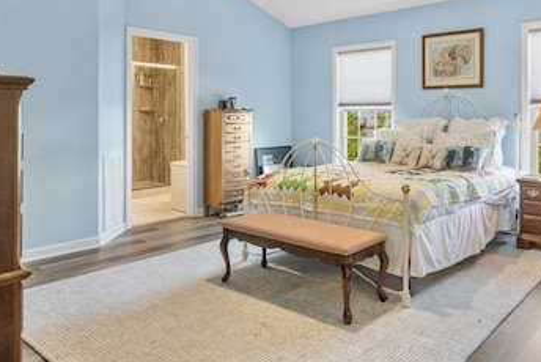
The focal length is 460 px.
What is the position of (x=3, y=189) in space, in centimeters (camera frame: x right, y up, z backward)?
(-79, -1, -157)

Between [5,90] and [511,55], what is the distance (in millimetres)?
4725

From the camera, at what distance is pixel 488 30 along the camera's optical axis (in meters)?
4.72

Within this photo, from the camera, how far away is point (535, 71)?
14.5 ft

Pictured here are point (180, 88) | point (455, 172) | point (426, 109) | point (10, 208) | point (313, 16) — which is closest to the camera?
point (10, 208)

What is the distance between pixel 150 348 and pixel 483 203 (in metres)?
2.94

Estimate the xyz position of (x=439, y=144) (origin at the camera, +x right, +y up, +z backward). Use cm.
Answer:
(182, 39, -466)

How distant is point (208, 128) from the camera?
242 inches

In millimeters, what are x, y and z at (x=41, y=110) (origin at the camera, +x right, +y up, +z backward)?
(-2065, 683, -4599)

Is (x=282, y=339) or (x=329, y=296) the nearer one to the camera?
(x=282, y=339)

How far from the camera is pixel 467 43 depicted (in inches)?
193

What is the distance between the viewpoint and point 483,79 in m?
4.84

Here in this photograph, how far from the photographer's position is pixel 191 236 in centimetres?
524

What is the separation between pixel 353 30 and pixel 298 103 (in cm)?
149

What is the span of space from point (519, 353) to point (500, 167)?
2469 millimetres

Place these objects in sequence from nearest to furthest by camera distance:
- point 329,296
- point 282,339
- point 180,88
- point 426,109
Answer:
point 282,339
point 329,296
point 426,109
point 180,88

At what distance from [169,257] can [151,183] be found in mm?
4229

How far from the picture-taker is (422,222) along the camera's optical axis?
3268mm

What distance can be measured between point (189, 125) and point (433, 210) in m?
3.64

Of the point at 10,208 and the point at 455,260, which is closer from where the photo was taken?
the point at 10,208

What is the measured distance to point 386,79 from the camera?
19.5 feet

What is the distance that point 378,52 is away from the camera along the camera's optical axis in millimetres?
5972

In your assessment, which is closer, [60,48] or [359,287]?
[359,287]
